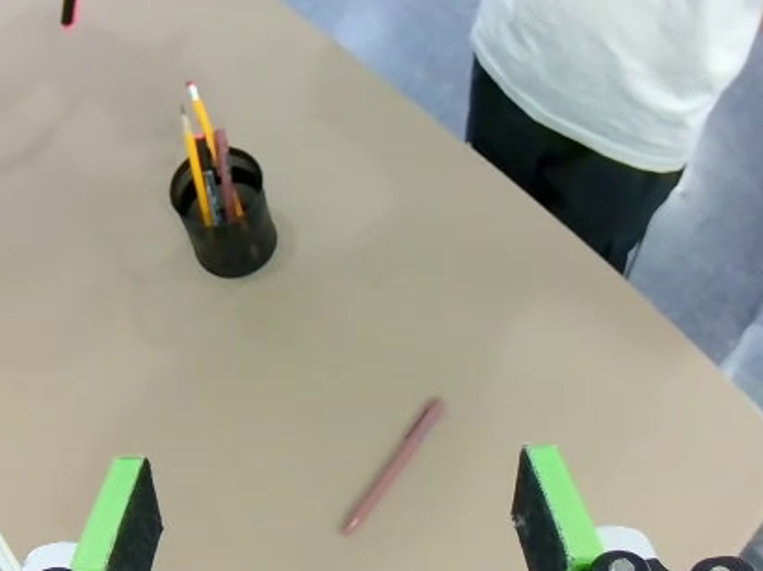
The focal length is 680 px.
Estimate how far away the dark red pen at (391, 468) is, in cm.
57.6
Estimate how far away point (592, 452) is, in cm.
54.1
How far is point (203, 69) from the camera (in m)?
0.763
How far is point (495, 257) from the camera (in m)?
0.631
